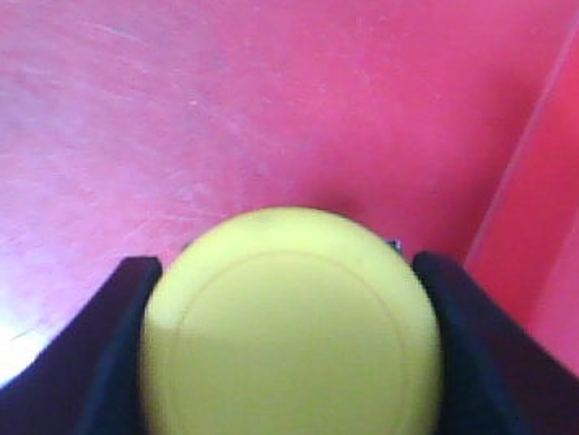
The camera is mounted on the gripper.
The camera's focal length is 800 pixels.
From the fingertips, the distance to the red tray @ (103, 4) comes to 11.0 cm.
From the fingertips, the distance to the yellow cap @ (291, 357) comes to 2.1 cm.
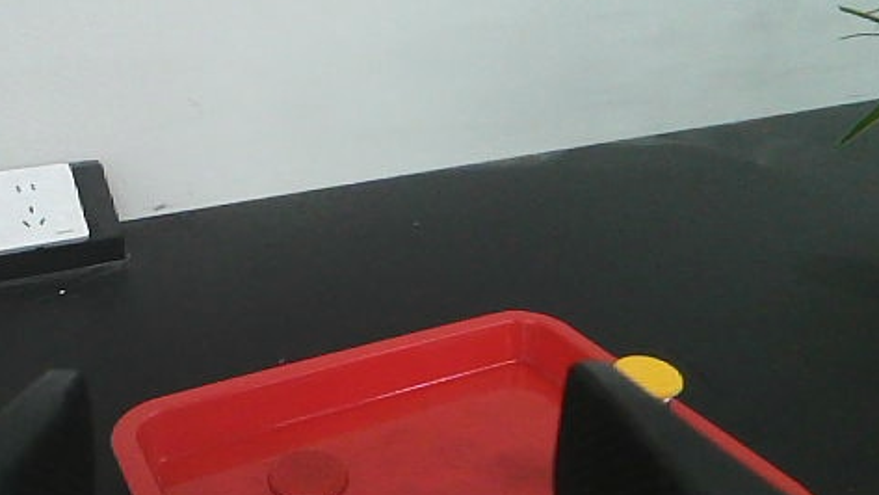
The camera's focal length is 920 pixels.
From the fingertips, the distance to the red cap @ (307, 479) comes to 33.0 cm.
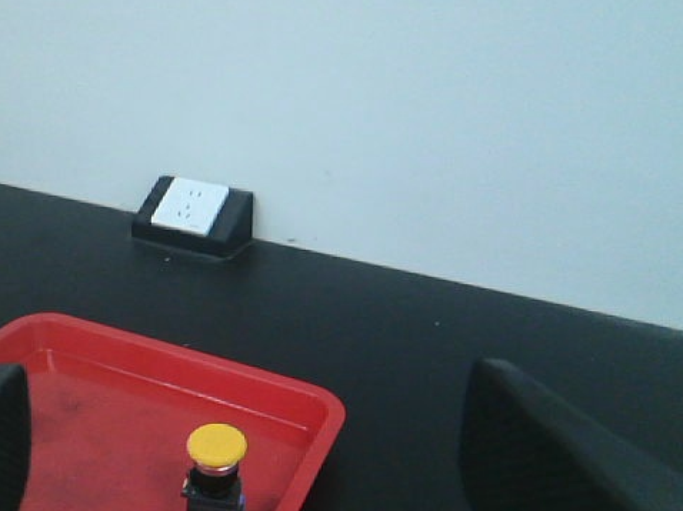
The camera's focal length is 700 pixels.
From the fingertips, the distance to the yellow cap @ (217, 446) comes to 34.9 cm.
